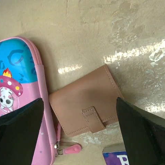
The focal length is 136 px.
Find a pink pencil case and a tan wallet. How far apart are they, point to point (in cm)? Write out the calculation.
Pink pencil case: at (19, 86), depth ≈ 20.2 cm
Tan wallet: at (85, 99), depth ≈ 19.2 cm
Difference in the image plane ≈ 10.0 cm
Depth difference = 20.2 - 19.2 = 1.0 cm
Total distance = √(difference in the image plane² + depth difference²) = √(10.0² + 1.0²) = 10.0 cm
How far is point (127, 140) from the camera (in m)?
0.112
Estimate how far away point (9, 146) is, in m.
0.077
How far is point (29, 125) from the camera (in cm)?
10.7
